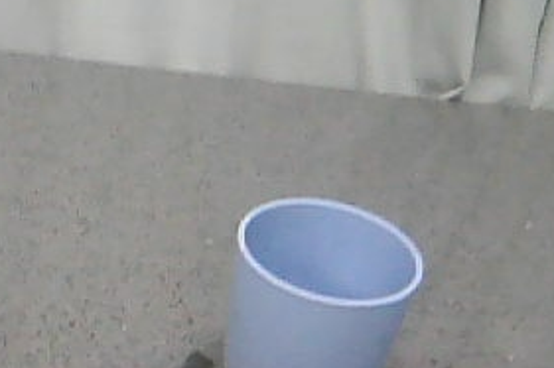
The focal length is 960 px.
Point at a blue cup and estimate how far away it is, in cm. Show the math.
Location: (320, 327)
Edge pixels: (229, 322), (393, 340)
Span in the image = sqrt((393 - 229)^2 + (340 - 322)^2) = 165 px
True span: about 6.9 cm
Depth = focal length * true span / span in the image = 960 * 6.9 / 165 = 40.1 cm
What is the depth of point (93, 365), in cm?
48.3
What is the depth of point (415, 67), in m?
0.796
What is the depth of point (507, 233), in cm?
64.1
